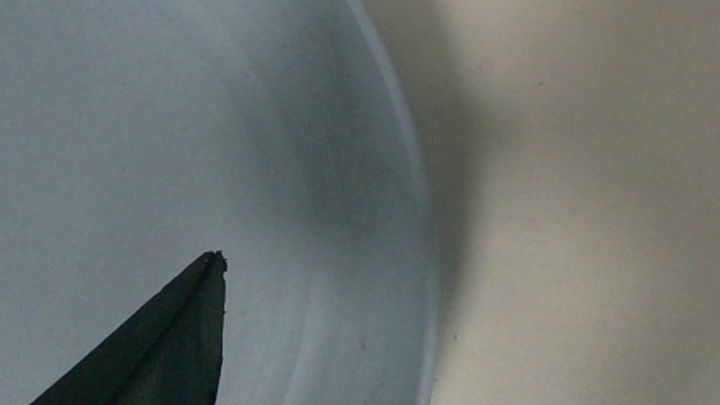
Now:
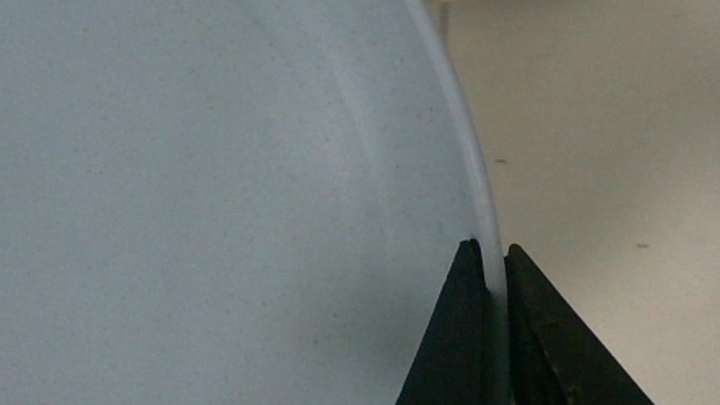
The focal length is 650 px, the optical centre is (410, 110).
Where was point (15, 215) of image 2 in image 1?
out of view
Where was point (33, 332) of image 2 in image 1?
out of view
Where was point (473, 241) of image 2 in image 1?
on the gripper
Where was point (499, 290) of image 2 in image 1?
on the gripper
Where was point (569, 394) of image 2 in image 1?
on the gripper
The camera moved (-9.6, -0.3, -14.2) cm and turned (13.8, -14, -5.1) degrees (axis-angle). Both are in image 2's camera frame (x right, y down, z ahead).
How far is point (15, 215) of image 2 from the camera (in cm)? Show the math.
Match in image 1: out of view, so can't triangulate
Depth ~ 15.4 cm
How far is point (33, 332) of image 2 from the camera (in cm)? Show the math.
Match in image 1: out of view, so can't triangulate
Depth ~ 15.3 cm
